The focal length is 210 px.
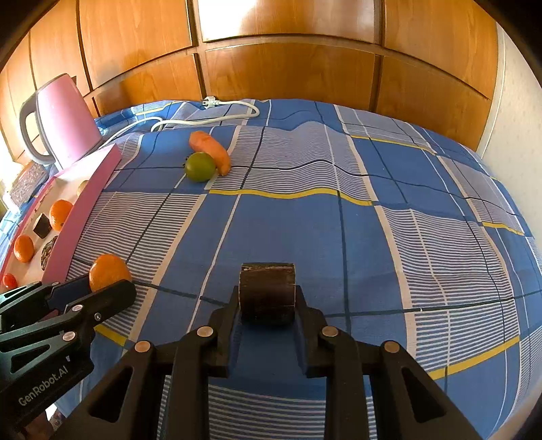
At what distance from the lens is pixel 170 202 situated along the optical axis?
195 millimetres

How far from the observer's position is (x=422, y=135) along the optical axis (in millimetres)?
293

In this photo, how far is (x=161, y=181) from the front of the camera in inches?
8.75

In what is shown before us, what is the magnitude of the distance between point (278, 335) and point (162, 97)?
0.565 meters

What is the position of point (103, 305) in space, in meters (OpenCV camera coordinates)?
(-0.094, 0.040, 0.088)

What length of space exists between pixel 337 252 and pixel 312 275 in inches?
1.06

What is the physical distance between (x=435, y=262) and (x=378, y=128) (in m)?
0.274

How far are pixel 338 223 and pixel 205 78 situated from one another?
1.474 feet

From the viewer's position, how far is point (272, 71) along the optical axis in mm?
340

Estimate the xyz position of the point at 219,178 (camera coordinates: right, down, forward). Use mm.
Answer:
(-51, -62, 216)

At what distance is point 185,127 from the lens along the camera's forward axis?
285 millimetres

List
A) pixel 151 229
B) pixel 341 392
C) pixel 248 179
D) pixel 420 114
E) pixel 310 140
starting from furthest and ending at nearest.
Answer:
1. pixel 420 114
2. pixel 310 140
3. pixel 248 179
4. pixel 151 229
5. pixel 341 392

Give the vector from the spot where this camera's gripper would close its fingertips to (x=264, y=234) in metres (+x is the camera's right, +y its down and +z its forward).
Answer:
(-0.003, -0.038, 0.031)

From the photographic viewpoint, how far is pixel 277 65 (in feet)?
1.074

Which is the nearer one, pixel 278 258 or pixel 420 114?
pixel 278 258

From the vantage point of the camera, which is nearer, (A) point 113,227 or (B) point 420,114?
(A) point 113,227

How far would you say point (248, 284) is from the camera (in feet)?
0.327

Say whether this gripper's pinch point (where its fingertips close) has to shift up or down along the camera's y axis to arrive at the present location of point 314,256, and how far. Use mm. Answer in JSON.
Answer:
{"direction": "up", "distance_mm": 22}

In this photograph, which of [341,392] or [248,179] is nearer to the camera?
[341,392]

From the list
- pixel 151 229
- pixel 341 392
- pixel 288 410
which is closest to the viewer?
pixel 341 392

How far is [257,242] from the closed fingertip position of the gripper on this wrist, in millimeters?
42

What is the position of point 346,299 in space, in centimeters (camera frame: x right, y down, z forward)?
(5.0, 3.9, 11.8)

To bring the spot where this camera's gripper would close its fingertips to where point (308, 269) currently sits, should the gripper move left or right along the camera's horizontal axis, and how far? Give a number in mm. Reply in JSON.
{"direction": "right", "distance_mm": 27}

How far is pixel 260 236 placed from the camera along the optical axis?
0.159 m

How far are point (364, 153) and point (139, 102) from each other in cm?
55.6

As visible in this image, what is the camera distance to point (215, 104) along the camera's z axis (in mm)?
389

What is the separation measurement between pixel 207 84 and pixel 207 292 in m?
0.466
